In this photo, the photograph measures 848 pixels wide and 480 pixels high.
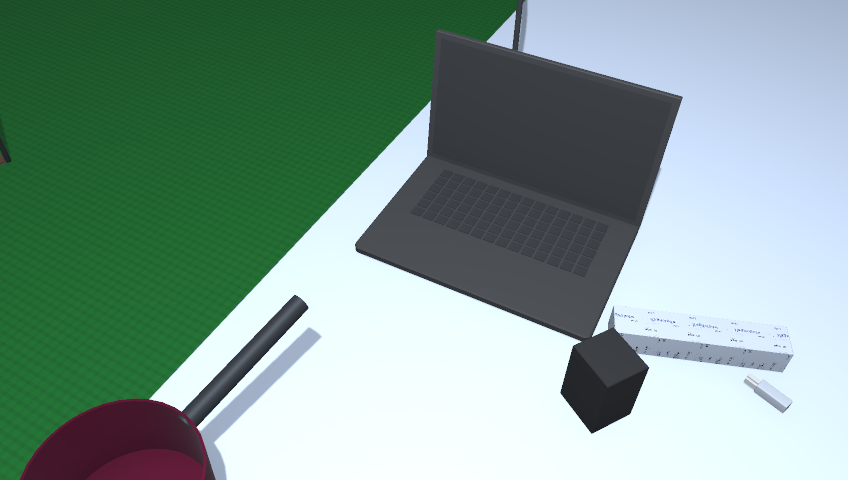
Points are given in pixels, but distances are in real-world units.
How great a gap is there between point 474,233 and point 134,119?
192.4 cm

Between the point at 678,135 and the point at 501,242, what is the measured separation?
0.417m

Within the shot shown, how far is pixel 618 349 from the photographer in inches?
31.46

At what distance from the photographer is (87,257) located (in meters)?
2.106

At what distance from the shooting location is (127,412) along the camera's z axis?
75.3cm

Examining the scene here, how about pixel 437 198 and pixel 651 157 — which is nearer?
pixel 651 157

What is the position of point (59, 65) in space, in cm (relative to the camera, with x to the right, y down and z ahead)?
(-138.9, -66.5, 280.3)

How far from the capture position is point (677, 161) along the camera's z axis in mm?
1180

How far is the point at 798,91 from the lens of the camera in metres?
1.328

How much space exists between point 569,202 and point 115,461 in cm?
68.7

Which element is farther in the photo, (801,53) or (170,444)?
(801,53)

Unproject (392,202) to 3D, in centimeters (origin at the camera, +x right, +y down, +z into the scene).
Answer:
(-4.6, -5.5, 108.0)

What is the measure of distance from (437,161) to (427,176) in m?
0.040

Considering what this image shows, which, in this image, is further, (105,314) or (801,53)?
(105,314)

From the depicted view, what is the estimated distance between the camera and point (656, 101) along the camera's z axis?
0.934 m

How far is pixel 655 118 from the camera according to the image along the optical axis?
948 mm

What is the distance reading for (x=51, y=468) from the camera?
724 millimetres

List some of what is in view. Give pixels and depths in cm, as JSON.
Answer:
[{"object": "box", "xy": [703, 338], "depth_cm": 88.3}]
